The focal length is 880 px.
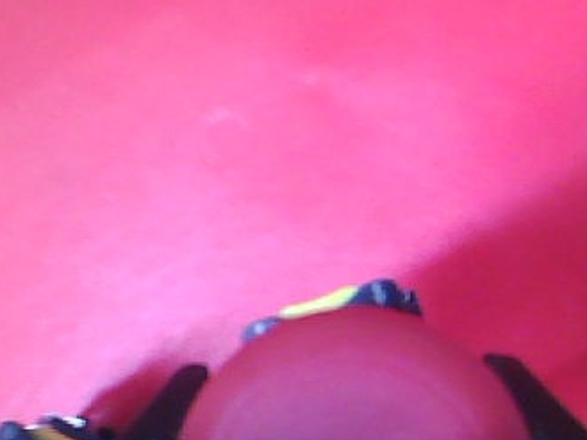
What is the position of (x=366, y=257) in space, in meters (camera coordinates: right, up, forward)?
(0.018, -0.009, 0.216)

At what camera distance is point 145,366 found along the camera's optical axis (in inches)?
8.95

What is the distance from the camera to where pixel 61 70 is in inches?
9.68

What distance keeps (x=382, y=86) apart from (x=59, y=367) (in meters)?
0.110

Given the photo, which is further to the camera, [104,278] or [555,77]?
[104,278]

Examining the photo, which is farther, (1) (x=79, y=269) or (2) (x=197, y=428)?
(1) (x=79, y=269)

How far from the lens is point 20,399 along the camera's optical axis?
233 millimetres

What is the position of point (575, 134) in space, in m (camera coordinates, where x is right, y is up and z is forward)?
(0.067, 0.020, 0.206)

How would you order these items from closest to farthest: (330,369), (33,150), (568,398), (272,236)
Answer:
(330,369) → (568,398) → (272,236) → (33,150)

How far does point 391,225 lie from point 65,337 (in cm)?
9.0

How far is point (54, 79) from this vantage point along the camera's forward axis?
0.807 feet

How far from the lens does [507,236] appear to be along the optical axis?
20.7cm

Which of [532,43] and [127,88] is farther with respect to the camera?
[127,88]

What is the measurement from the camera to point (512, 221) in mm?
208

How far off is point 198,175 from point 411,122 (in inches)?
2.26

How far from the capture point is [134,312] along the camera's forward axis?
0.230 m

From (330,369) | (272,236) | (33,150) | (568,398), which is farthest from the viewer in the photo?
(33,150)

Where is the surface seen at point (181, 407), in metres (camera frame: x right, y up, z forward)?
(-0.012, -0.021, 0.100)

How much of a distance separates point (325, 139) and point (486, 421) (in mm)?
143

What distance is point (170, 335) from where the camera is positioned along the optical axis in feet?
0.745

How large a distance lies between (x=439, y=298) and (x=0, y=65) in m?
0.139

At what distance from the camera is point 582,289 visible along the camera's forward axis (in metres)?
0.201
